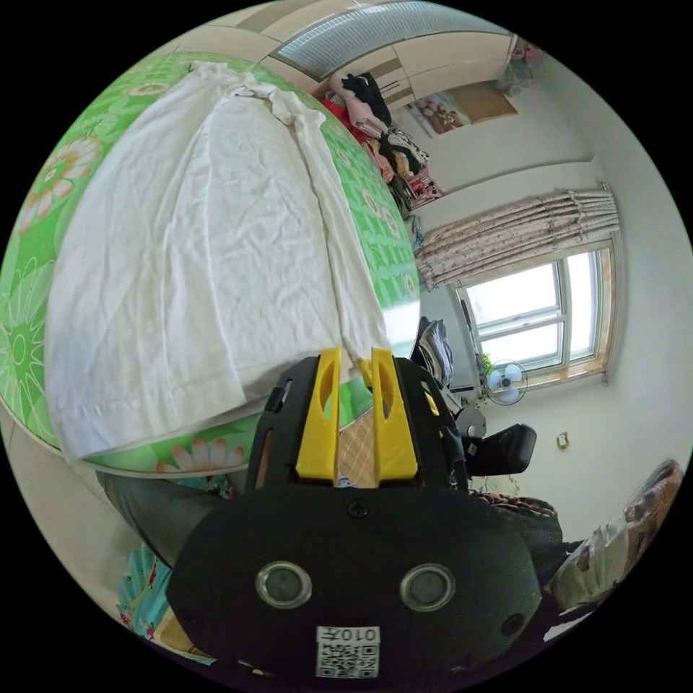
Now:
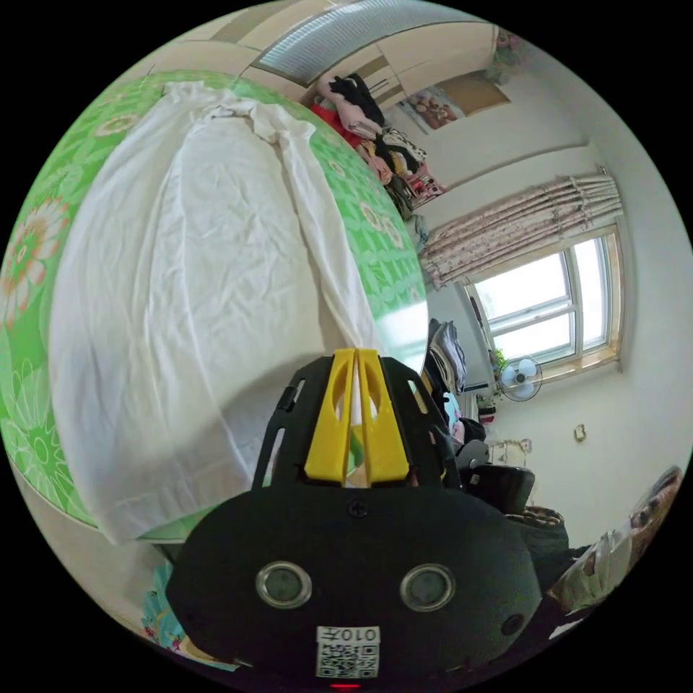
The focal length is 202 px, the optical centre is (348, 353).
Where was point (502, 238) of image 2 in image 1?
[496, 244]
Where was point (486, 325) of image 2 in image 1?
[474, 330]
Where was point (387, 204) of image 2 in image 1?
[387, 198]
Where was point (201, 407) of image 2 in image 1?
[203, 319]
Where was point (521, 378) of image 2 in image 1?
[507, 383]
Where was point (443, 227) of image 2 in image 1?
[439, 229]
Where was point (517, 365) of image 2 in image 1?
[503, 370]
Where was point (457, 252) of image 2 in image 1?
[451, 254]
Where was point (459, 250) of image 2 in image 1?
[453, 252]
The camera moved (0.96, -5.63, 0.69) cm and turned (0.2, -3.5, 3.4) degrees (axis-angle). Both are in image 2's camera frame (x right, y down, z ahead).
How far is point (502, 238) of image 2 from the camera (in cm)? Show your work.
Match in image 1: (496, 244)
Lens distortion: too large to triangulate
Depth ≈ 134.2 cm
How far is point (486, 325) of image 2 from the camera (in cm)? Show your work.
Match in image 1: (474, 330)
Lens distortion: too large to triangulate
Depth ≈ 230.9 cm
